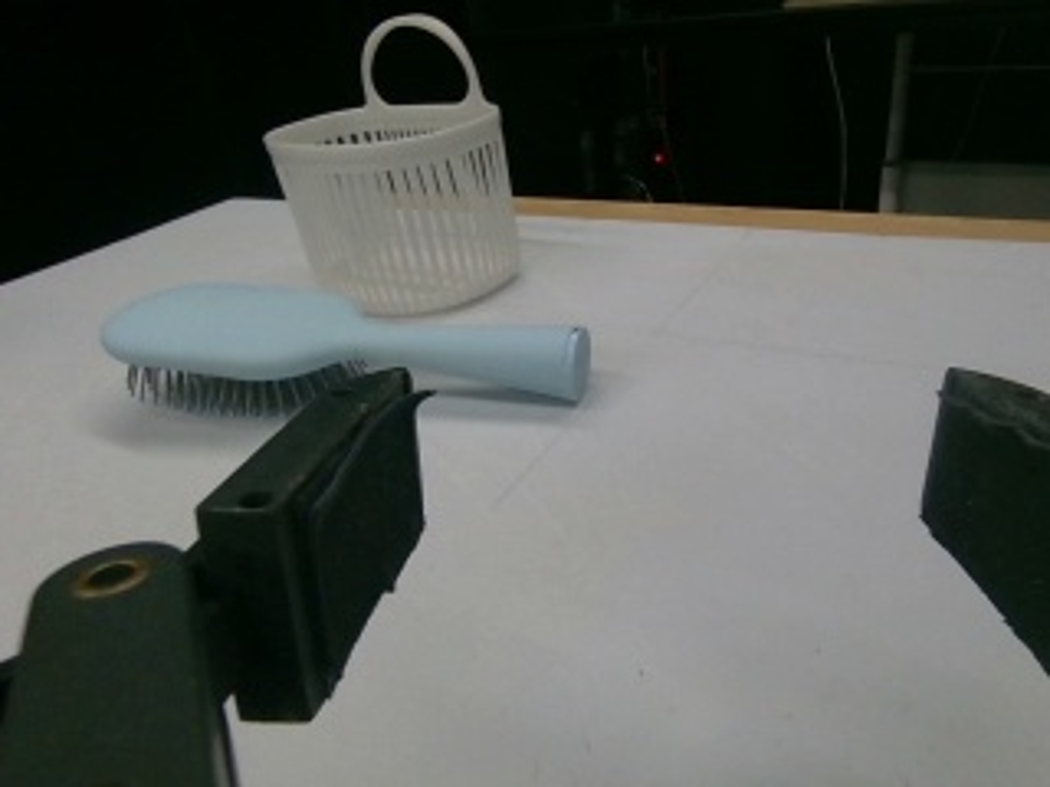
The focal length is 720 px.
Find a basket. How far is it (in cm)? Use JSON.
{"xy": [392, 172], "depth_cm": 34.0}
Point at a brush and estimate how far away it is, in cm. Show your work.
Position in the image: (231, 349)
Endpoints: (102, 339), (586, 374)
Span in the image = √((586 − 102)² + (374 − 339)²) = 485 px
Actual span ≈ 21.0 cm
Depth = focal length × actual span / span in the image = 720 × 21.0 / 485 = 31.2 cm
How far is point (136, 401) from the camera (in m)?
0.336
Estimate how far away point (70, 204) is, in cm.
68.4
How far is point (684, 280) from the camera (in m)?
0.390
